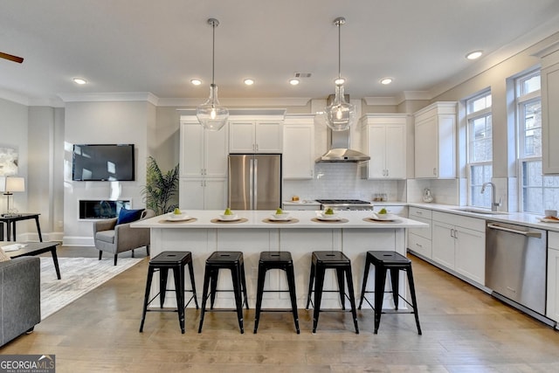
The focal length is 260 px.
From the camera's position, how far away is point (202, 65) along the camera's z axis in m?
3.72

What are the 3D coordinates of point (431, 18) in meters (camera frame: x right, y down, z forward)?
(1.57, -1.74, 2.68)

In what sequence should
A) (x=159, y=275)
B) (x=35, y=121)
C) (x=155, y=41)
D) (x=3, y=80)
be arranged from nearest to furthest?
(x=159, y=275), (x=155, y=41), (x=3, y=80), (x=35, y=121)

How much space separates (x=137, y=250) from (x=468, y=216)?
5.34 meters

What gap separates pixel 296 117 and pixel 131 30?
2.88m

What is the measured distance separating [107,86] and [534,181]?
6.48 meters

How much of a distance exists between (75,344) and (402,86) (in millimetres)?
5500

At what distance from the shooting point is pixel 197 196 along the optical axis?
4723 millimetres

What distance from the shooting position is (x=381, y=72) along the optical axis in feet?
13.1

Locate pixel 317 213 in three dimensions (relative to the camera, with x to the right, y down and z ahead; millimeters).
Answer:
(434, 309, 2947)

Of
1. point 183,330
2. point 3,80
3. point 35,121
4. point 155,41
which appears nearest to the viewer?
point 183,330

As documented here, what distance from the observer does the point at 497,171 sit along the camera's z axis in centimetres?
343

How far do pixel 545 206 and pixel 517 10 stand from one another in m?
2.13

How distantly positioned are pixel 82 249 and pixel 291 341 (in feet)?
15.3

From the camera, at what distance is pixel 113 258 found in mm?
4367

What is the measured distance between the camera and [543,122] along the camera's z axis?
253 cm

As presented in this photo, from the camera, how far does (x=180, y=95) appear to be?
5.07 meters

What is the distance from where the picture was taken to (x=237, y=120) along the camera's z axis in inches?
185

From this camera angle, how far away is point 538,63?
2889 millimetres

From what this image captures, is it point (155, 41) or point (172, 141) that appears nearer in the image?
point (155, 41)

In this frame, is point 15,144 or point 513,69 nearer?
point 513,69

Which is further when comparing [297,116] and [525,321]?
[297,116]

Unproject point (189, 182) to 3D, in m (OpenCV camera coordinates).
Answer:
(-1.63, -0.08, 4.71)
